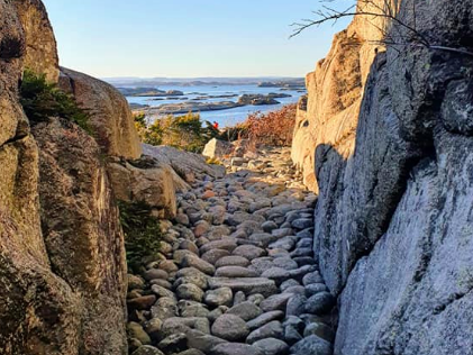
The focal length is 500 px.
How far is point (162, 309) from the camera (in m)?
5.29
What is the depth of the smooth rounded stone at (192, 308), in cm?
535.9
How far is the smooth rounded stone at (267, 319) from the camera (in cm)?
509.8
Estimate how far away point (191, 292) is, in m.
5.74
